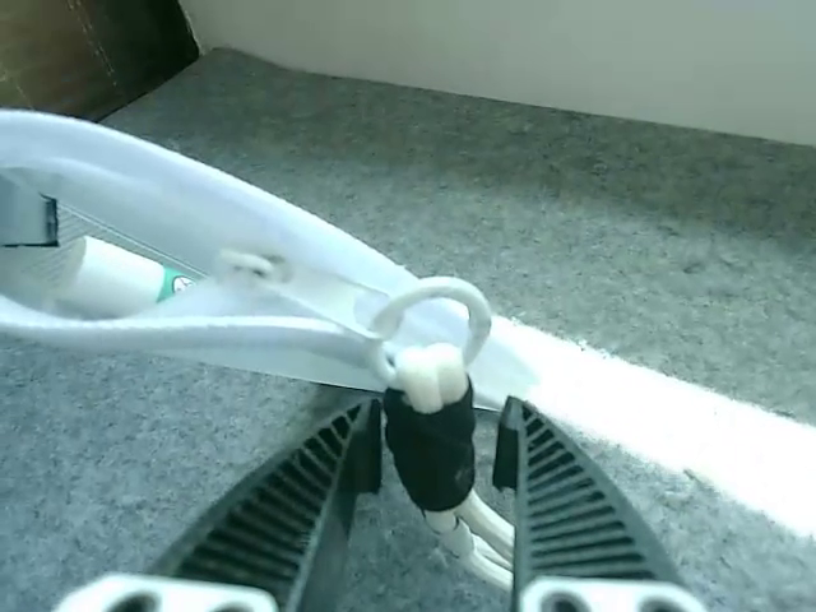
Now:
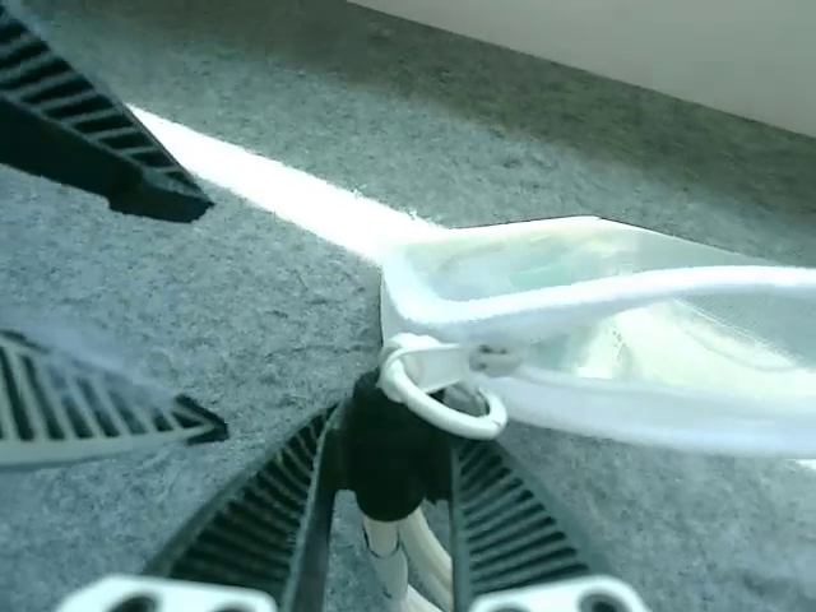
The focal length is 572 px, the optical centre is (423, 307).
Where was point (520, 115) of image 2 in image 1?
[694, 204]
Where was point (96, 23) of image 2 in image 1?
[248, 156]
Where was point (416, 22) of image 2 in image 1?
[557, 109]
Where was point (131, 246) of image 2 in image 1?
[289, 401]
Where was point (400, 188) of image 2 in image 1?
[563, 310]
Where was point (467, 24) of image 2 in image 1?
[615, 105]
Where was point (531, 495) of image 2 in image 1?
on the gripper
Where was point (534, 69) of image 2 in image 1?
[702, 145]
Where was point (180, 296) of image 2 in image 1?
hidden
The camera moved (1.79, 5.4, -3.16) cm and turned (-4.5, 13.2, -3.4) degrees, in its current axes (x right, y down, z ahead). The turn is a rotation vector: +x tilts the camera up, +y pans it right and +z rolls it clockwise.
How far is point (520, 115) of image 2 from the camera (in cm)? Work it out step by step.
Match in image 1: (694, 204)
Lens distortion: small
Corrected for the turn = (694, 204) rotated by (4.5, -13.2, 3.4) degrees = (555, 178)
Disparity in y = 178 - 115 = 63 px
Pixels from centre = 178 - 307 = -129 px
Depth = (focal length · move down - pixels from centre · move ahead) / disparity = (572 · 5.4 - (-129) · (-3.16)) / 63 = (3088.8 - 407.64) / 63 = 2681.16 / 63 = 42.6 cm
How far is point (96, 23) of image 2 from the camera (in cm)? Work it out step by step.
Match in image 1: (248, 156)
Lens distortion: small
Corrected for the turn = (248, 156) rotated by (4.5, -13.2, 3.4) degrees = (95, 72)
Disparity in y = 72 - 23 = 49 px
Pixels from centre = 72 - 307 = -235 px
Depth = (focal length · move down - pixels from centre · move ahead) / disparity = (572 · 5.4 - (-235) · (-3.16)) / 49 = (3088.8 - 742.6) / 49 = 2346.2 / 49 = 47.9 cm
